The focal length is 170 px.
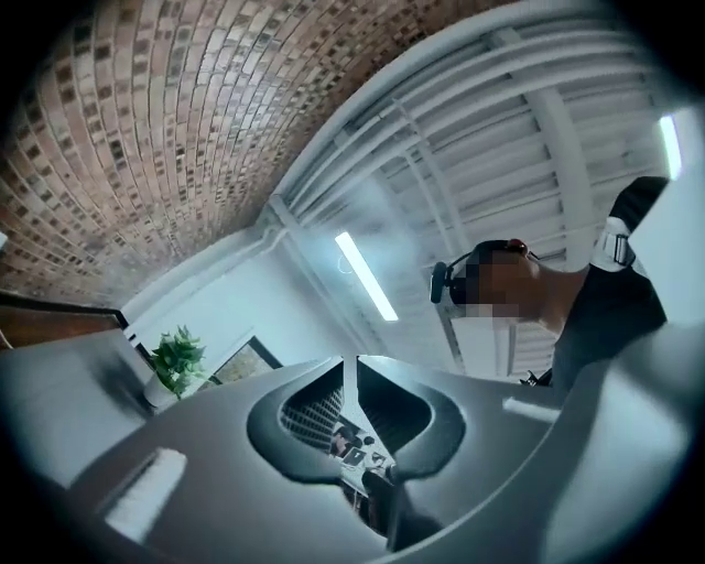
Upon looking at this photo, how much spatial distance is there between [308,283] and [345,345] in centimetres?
147.3

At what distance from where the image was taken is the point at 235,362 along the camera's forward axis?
1930 mm

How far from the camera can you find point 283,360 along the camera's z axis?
237.6 cm

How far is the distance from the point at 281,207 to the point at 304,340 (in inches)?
83.31

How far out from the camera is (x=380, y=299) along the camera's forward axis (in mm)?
1858

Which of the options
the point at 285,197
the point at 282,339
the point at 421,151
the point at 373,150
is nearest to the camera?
the point at 421,151

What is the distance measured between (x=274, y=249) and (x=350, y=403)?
3474mm

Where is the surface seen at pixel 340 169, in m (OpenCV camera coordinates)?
(-0.118, -1.013, 1.368)

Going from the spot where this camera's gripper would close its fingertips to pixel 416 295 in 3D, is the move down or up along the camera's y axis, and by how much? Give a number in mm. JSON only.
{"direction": "down", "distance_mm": 186}

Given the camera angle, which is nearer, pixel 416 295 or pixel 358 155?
pixel 358 155

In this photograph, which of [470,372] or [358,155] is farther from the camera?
[470,372]

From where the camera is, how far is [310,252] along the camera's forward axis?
2242 millimetres

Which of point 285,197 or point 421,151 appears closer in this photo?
point 421,151

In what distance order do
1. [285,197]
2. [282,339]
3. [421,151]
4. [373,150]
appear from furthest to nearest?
[282,339] → [285,197] → [373,150] → [421,151]

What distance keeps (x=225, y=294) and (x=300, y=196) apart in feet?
5.343

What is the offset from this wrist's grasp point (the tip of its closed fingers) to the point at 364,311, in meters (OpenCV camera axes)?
(0.188, 0.560, 3.013)

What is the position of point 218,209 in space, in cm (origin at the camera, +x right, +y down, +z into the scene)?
(-132.1, -67.8, 129.8)

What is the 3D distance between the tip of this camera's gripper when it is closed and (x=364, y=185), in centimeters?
170.7

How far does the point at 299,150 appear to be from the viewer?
125.7 centimetres

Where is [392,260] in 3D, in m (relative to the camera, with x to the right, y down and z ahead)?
(0.522, -0.249, 2.189)

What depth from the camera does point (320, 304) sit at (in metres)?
3.016

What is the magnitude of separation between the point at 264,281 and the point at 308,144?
1934 millimetres

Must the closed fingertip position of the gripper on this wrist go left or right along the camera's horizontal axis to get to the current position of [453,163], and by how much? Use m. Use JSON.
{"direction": "right", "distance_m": 0.911}

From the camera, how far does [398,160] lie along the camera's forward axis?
1.462 meters

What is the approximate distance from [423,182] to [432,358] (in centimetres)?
301.9

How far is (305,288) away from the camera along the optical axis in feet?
9.366

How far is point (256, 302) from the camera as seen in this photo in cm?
222.8
